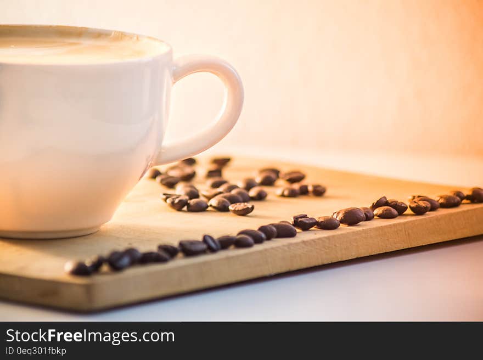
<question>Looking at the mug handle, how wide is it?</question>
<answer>2.6 cm</answer>
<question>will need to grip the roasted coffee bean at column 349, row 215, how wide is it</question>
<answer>0.6 cm</answer>
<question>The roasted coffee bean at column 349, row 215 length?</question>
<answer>1.2 cm</answer>
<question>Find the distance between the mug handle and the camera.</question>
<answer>43.1 cm</answer>
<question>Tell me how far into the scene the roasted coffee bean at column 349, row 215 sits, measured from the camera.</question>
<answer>42.4 cm</answer>
